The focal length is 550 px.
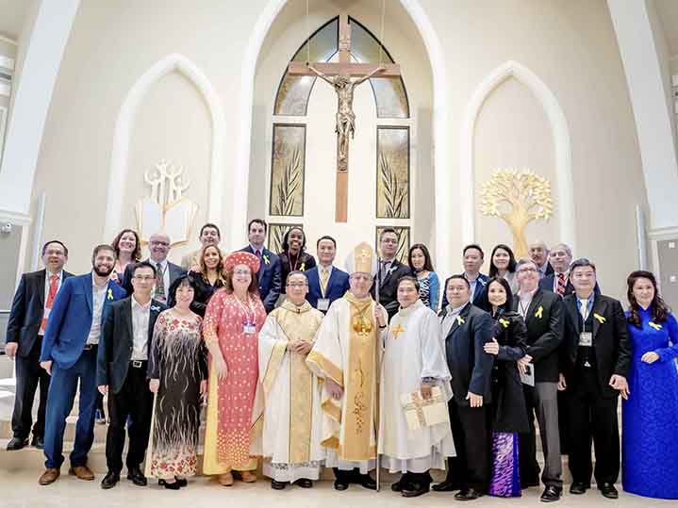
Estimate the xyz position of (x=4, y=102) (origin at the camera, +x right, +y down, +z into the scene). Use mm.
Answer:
(-4678, -2121, 7632)

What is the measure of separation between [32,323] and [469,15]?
748cm

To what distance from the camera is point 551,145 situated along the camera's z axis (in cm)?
811

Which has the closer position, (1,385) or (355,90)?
(1,385)

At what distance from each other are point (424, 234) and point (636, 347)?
17.4 ft

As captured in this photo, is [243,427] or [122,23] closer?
[243,427]

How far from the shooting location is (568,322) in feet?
10.9

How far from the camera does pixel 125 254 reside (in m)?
4.11

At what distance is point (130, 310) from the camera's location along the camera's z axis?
3341 millimetres

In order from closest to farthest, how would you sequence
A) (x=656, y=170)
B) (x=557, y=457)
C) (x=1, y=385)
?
(x=557, y=457), (x=1, y=385), (x=656, y=170)

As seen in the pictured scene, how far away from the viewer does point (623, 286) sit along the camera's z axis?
7.76 m

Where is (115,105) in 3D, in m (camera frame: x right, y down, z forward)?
(-3.22, -2.15, 7.88)

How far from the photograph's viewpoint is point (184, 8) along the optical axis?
326 inches

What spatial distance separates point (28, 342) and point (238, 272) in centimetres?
151

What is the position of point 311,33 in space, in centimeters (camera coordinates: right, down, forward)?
(-46, -372, 923)

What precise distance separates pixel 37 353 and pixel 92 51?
5801mm

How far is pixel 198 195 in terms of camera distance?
7.84 metres

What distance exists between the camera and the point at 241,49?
8.20 m

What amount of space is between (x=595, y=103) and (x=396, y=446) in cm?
686

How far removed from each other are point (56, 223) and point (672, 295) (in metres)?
8.78

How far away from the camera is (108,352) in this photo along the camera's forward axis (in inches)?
130

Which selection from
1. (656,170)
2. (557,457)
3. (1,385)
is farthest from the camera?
(656,170)
